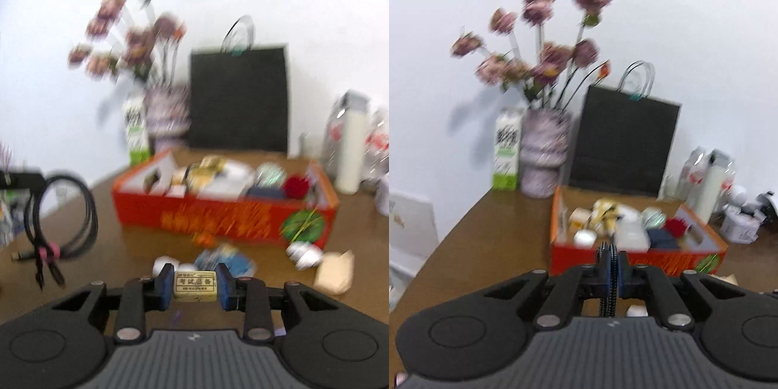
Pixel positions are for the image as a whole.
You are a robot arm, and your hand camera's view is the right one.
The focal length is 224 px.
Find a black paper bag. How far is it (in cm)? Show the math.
Pixel: (625, 143)
Opposite edges: (577, 132), (668, 156)
Size in the image = sqrt((668 - 577)^2 + (156 - 132)^2) = 94 px
Physical size ≈ 24.6 cm
Depth = focal length * physical size / size in the image = 224 * 24.6 / 94 = 58.6 cm
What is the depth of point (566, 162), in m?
0.659
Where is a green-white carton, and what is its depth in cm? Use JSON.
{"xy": [506, 149], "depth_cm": 53.9}
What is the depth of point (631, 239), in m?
0.406
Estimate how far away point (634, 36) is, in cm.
53.2
